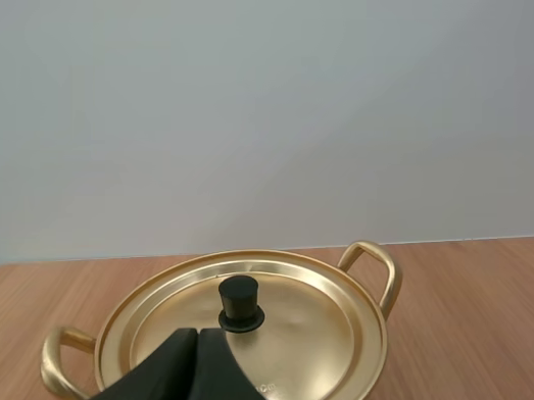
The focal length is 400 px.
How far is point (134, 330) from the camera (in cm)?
24.5
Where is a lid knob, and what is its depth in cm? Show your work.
Pixel: (241, 315)
Opposite edges: (241, 276), (241, 332)
Apparent size = 332 - 276 = 56 px
Physical size ≈ 3.0 cm
Depth = focal length × physical size / apparent size = 400 × 3.0 / 56 = 21.4 cm
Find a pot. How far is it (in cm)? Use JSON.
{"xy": [309, 344], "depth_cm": 21.3}
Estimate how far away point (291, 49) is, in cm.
33.9
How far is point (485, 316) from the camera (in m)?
0.323
